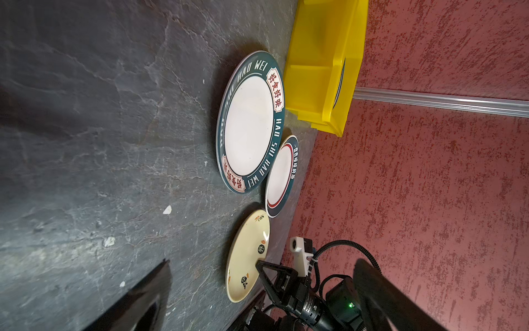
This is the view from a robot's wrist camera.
What distance along the pointing axis separates the jaws from the green-rimmed plate @ (248, 123) (cm)? Use a full sentence.
Ignoring sideways offset, the green-rimmed plate @ (248, 123) is ahead of the fingertips along the tool axis by 19.9 cm.
up or down, gripper frame, gripper line to the green-rimmed plate @ (248, 123), how far
In cm, please. Use a full sentence.
In the gripper frame, the vertical correction needed to align with the green-rimmed plate @ (248, 123) is 1.8 cm up.
Left of the end effector or right of it, where's the green-rimmed plate @ (248, 123)? Use a full sentence.
From the hand's current position, the green-rimmed plate @ (248, 123) is to the left.
